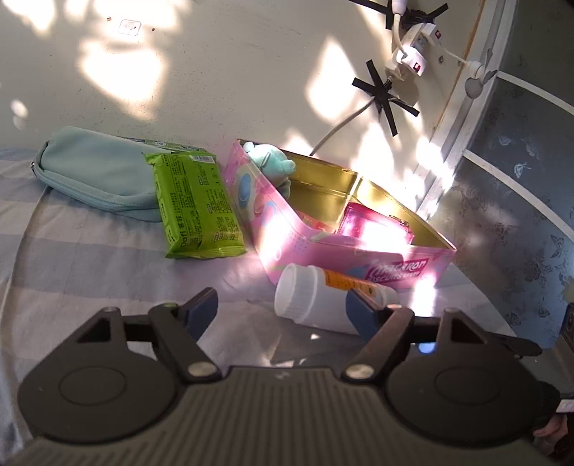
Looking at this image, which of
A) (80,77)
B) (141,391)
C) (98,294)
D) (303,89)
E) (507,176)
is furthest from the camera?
(507,176)

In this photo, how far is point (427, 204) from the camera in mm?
697

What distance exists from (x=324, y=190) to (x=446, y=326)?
0.517 metres

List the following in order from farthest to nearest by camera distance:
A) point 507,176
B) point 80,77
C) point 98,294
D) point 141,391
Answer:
point 507,176
point 80,77
point 98,294
point 141,391

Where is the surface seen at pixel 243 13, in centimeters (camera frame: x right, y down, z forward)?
(-5.8, -34.0, 31.4)

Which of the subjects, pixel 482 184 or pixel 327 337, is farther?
pixel 482 184

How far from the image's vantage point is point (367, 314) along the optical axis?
0.115 m

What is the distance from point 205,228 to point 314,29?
1.292ft

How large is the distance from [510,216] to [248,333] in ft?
2.200

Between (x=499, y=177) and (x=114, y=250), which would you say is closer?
(x=114, y=250)

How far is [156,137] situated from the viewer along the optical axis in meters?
0.390

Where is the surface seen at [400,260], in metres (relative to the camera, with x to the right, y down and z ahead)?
(0.139, 0.034, 0.287)

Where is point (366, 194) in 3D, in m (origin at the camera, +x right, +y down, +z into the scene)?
(0.191, -0.080, 0.569)

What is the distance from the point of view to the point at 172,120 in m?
0.385

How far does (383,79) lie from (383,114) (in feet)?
0.284

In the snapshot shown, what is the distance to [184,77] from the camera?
0.350 metres

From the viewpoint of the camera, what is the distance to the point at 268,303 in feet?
0.755

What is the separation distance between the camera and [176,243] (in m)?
0.218

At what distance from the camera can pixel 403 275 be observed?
310 millimetres

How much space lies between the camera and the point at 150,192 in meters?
0.252

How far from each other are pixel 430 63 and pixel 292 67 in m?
0.381

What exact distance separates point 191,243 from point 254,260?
2.90 inches

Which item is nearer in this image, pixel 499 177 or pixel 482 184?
pixel 499 177
